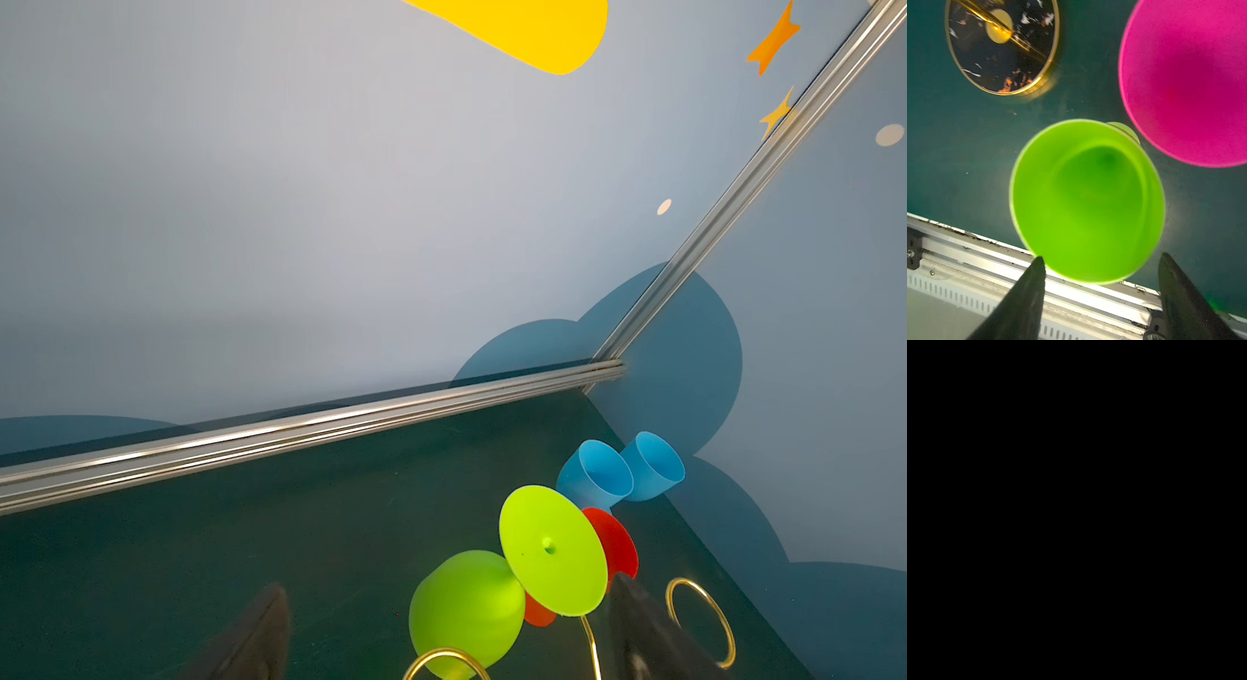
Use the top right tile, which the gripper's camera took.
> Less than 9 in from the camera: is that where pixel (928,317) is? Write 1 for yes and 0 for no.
0
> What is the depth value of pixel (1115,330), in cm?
31.5 cm.
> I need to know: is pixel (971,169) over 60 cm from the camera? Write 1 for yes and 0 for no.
0
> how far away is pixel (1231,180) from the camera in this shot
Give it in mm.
220 mm.
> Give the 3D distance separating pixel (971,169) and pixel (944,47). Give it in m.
0.171 m.
